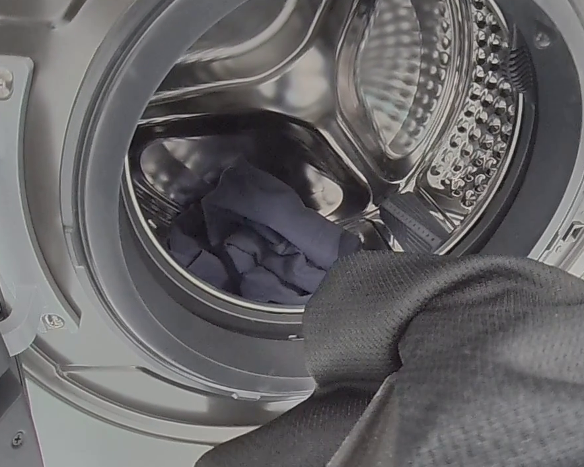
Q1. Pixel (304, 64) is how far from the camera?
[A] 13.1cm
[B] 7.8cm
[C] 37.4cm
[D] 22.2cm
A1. [C]

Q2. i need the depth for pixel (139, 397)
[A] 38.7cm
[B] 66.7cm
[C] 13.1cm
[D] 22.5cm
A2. [D]

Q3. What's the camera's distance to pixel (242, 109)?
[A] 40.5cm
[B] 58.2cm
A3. [A]

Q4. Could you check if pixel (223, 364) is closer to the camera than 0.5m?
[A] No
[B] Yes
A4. [B]

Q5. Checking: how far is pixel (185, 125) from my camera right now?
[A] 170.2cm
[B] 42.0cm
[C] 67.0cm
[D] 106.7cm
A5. [B]

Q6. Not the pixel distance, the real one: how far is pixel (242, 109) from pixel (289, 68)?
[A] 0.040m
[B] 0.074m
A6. [B]

